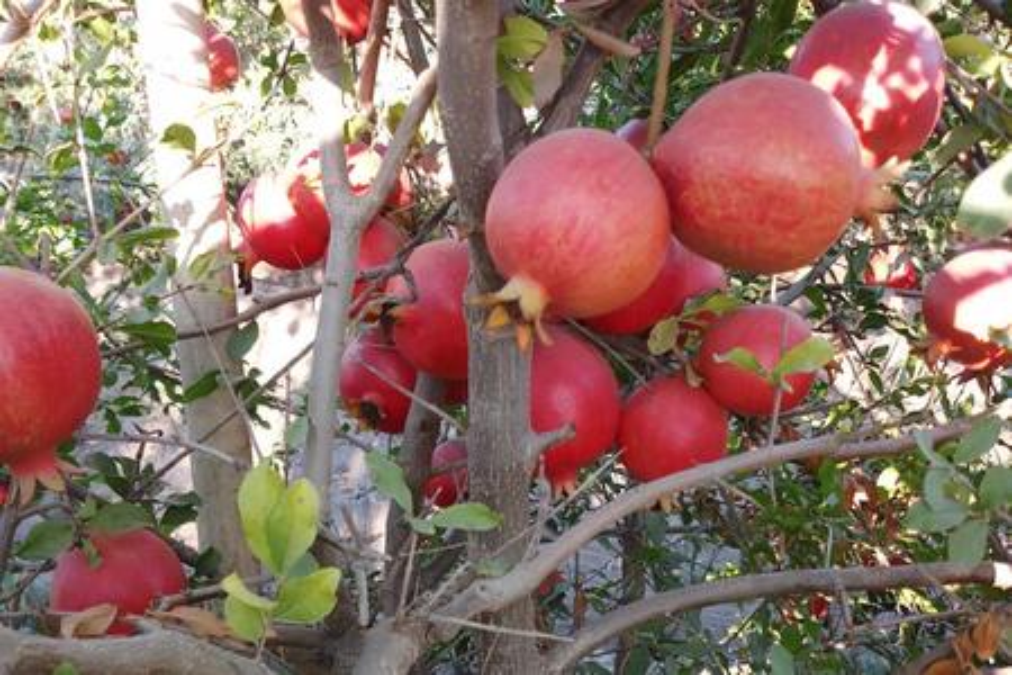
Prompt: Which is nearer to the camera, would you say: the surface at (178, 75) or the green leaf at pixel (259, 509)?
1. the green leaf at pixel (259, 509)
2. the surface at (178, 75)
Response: 1. the green leaf at pixel (259, 509)

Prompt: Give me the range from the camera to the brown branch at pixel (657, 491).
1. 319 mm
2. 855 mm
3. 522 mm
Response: 2. 855 mm

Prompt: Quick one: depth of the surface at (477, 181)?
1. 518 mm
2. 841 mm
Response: 2. 841 mm

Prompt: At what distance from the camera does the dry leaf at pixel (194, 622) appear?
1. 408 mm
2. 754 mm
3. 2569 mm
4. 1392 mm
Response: 2. 754 mm

